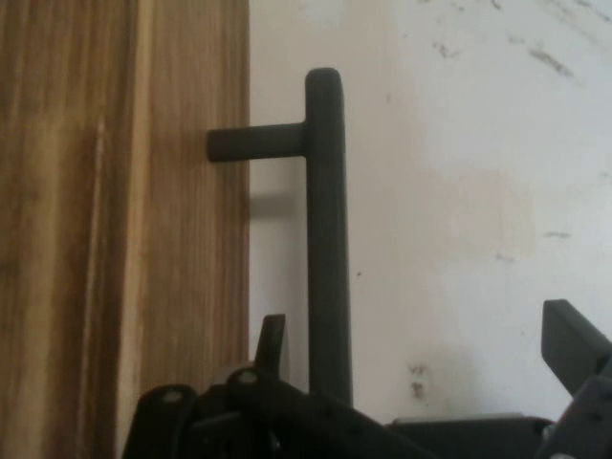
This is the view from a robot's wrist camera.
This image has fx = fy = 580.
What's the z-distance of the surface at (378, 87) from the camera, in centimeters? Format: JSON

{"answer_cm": 29.9}

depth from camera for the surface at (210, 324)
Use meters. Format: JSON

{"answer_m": 0.226}

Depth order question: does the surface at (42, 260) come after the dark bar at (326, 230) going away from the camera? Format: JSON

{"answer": false}

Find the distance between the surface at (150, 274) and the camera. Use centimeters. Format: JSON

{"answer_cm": 17.7}

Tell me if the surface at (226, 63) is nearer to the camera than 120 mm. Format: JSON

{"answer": false}

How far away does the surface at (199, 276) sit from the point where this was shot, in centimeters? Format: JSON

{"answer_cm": 21.6}

